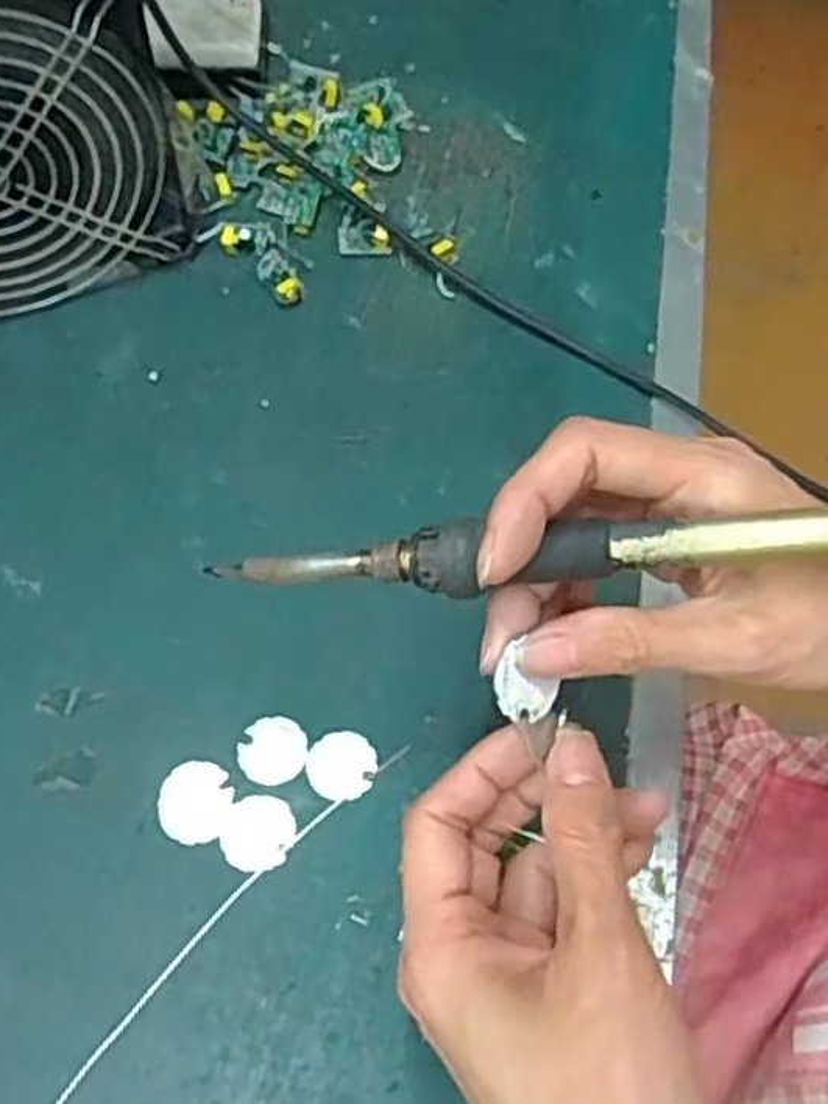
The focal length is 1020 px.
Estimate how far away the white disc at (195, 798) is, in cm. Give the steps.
Opposite edges: (195, 760), (195, 845)
True span: about 3.0 cm
Span in pixels = 845 - 760 = 85 px
Depth = focal length * true span / span in pixels = 1020 * 3.0 / 85 = 36.0 cm
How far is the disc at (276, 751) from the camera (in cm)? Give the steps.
Opposite edges: (236, 751), (307, 751)
True span: about 2.6 cm
Span in pixels = 307 - 236 = 71 px
Depth = focal length * true span / span in pixels = 1020 * 2.6 / 71 = 37.4 cm
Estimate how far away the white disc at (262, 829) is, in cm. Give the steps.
Opposite edges: (218, 838), (296, 838)
True span: about 2.7 cm
Span in pixels = 296 - 218 = 78 px
Depth = focal length * true span / span in pixels = 1020 * 2.7 / 78 = 35.3 cm
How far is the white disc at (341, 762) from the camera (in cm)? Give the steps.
Opposite edges: (304, 766), (378, 766)
True span: about 2.6 cm
Span in pixels = 378 - 304 = 74 px
Depth = focal length * true span / span in pixels = 1020 * 2.6 / 74 = 35.8 cm
